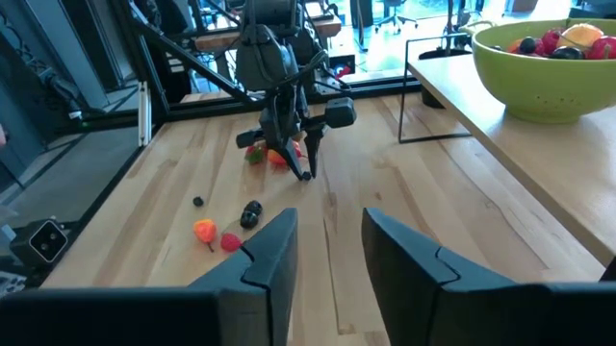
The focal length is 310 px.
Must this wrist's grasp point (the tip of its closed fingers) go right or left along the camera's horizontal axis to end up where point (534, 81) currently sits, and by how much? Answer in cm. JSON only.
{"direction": "right", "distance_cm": 17.2}

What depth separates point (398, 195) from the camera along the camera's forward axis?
1.486 ft

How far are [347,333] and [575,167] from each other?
0.777 feet

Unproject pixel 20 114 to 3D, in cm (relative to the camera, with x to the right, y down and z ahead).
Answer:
(-217.3, -44.6, 234.5)

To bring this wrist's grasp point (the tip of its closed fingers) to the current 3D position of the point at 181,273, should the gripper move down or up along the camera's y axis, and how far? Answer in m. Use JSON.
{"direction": "down", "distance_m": 0.103}

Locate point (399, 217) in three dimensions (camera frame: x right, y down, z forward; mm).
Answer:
(123, 59, 416)

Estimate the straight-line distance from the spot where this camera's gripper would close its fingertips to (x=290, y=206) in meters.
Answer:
0.353

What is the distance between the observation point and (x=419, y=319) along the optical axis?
0.066 metres

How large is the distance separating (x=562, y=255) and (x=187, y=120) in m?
0.753

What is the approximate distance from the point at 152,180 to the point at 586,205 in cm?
58.6

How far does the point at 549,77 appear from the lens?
9.45 inches

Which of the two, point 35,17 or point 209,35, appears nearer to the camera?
point 209,35

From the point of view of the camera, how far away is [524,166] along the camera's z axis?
0.245 m

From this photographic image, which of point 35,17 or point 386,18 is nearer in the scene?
point 35,17

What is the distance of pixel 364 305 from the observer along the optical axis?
320 millimetres

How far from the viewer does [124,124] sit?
77.4cm

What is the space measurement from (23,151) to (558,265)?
3.144m

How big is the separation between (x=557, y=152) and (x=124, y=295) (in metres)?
0.316

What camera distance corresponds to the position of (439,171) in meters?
0.487

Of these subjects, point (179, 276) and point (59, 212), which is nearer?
point (179, 276)

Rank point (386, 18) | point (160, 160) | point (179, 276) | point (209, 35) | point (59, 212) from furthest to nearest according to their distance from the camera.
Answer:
point (386, 18), point (209, 35), point (160, 160), point (59, 212), point (179, 276)

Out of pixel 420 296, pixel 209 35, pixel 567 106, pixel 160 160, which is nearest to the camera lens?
pixel 420 296

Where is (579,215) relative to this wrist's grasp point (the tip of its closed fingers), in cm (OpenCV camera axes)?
(16.5, 0.9, 8.9)

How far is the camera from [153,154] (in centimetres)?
64.3

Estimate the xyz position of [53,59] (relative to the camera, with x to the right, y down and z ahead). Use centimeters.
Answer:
(-229.7, -103.7, 279.6)

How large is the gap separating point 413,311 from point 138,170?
631 millimetres

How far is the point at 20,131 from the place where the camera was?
2.331 m
